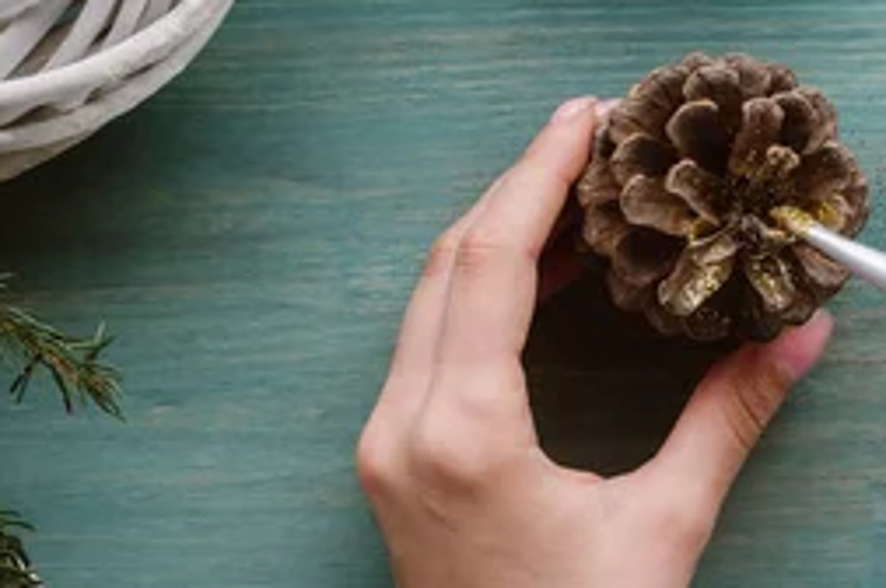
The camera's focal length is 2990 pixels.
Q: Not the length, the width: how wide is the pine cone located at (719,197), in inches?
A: 2.4 in.
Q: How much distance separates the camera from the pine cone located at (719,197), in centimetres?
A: 63.0 cm.
